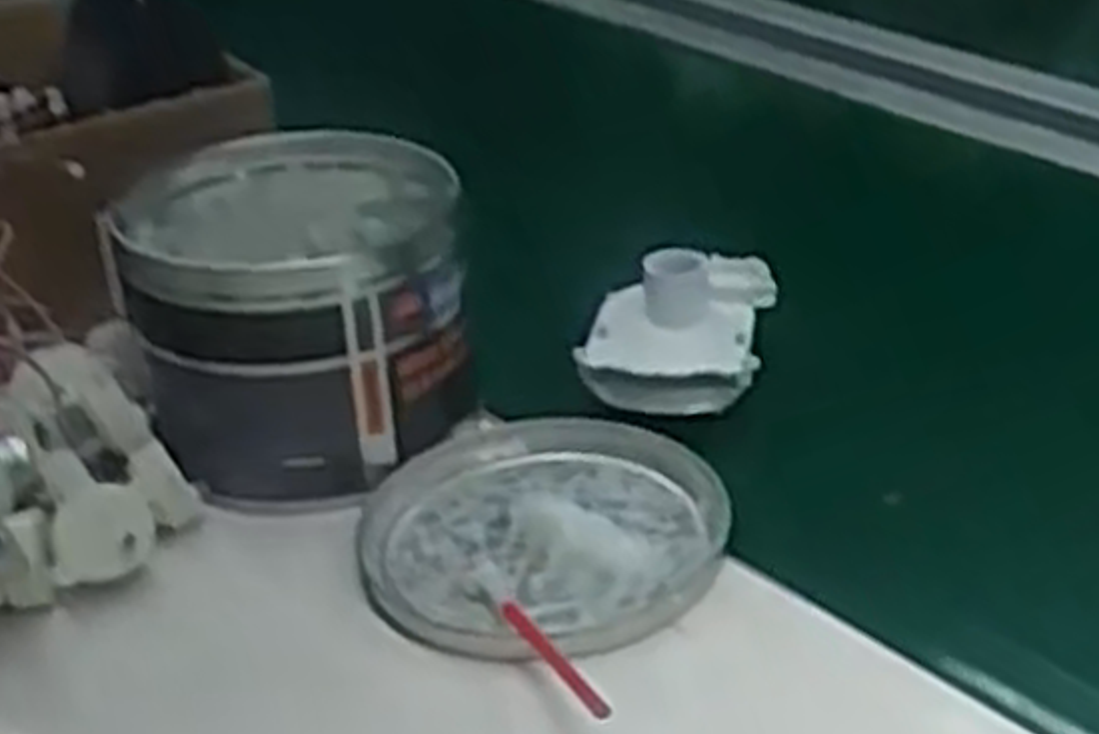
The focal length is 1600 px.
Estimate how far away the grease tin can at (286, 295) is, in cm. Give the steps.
Opposite edges: (106, 263), (466, 263)
True size ~ 14.1 cm
Size in pixels = 466 - 106 = 360 px
Distance = focal length * true size / size in pixels = 1600 * 14.1 / 360 = 62.7 cm
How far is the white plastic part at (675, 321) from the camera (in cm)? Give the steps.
Opposite edges: (572, 358), (759, 358)
True size ~ 7.8 cm
Size in pixels = 759 - 572 = 187 px
Distance = focal length * true size / size in pixels = 1600 * 7.8 / 187 = 66.7 cm
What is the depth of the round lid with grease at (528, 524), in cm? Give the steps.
Opposite edges: (355, 545), (732, 520)
True size ~ 13.8 cm
Size in pixels = sqrt((732 - 355)**2 + (545 - 520)**2) = 378 px
Distance = focal length * true size / size in pixels = 1600 * 13.8 / 378 = 58.4 cm
